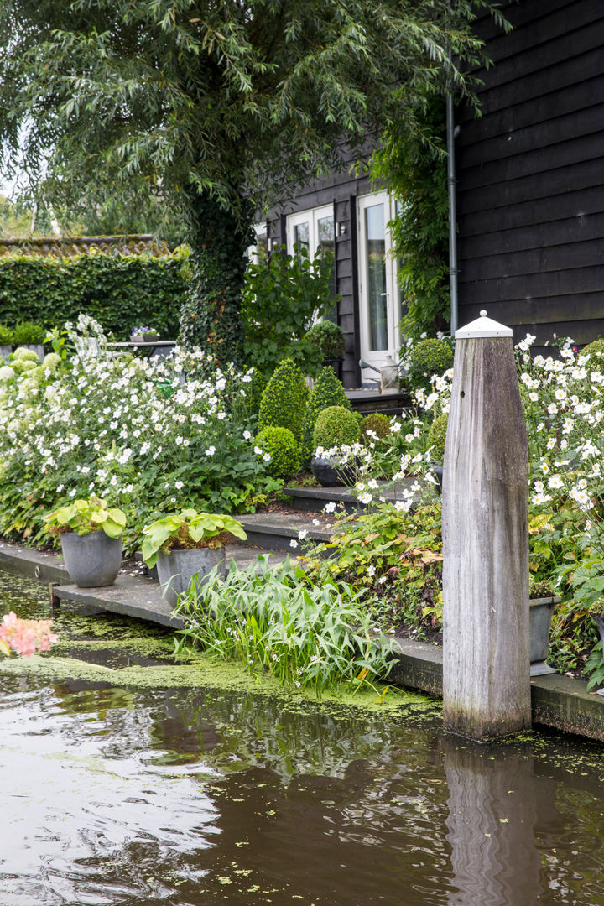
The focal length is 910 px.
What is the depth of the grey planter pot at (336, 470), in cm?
684.4
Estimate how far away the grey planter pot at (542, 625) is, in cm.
360.5
